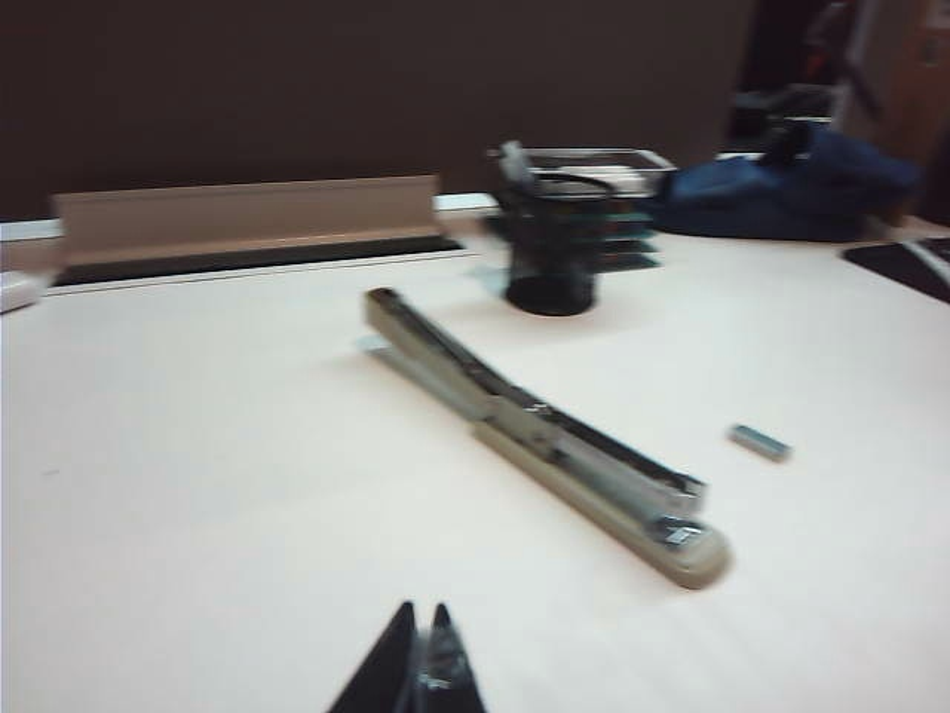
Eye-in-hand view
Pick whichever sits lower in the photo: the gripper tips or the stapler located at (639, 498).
The gripper tips
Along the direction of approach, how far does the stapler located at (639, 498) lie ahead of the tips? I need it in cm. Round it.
21 centimetres
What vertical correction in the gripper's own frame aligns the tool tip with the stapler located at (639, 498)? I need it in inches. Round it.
Down by 6 inches
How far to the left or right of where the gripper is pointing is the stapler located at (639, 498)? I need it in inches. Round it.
Right by 3 inches
